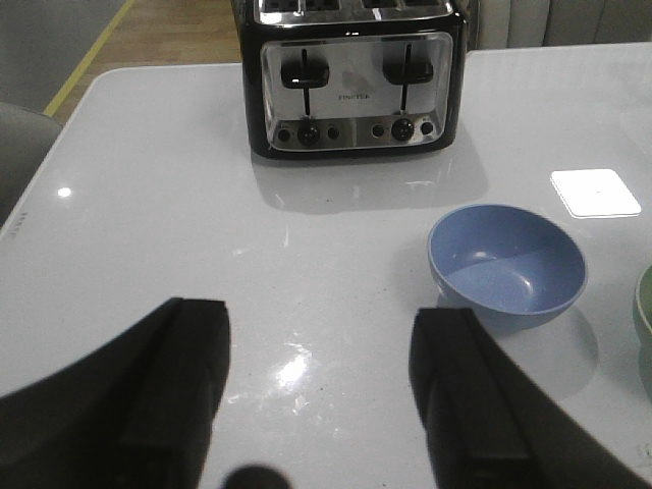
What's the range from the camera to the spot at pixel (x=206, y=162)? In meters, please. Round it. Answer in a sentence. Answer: From the viewpoint of this photo, the spot at pixel (x=206, y=162) is 0.66 m away.
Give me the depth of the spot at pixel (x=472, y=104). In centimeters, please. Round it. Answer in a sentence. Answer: Relative to the camera, the spot at pixel (x=472, y=104) sits at a depth of 75 cm.
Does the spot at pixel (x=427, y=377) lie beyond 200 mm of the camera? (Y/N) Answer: N
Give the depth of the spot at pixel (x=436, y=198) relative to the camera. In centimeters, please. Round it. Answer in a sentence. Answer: The spot at pixel (x=436, y=198) appears at a camera distance of 59 cm.
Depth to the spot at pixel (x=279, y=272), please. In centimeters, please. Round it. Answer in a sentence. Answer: Measured from the camera, the spot at pixel (x=279, y=272) is 51 cm away.
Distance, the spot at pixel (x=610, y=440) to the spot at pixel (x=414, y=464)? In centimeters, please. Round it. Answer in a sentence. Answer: The spot at pixel (x=414, y=464) lies at a distance from the spot at pixel (x=610, y=440) of about 15 cm.
